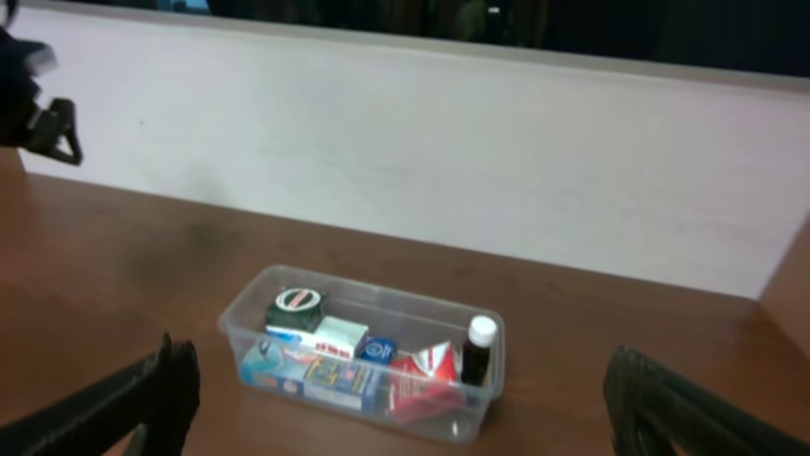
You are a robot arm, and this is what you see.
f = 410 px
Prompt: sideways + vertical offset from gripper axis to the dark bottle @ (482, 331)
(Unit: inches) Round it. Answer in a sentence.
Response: The alignment correction needed for the dark bottle @ (482, 331) in gripper coordinates is 4 in to the right and 9 in down.

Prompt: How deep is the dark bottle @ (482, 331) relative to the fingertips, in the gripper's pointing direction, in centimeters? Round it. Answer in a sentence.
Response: Moving straight along its axis, the tool tip reaches the level of the dark bottle @ (482, 331) after 30 cm.

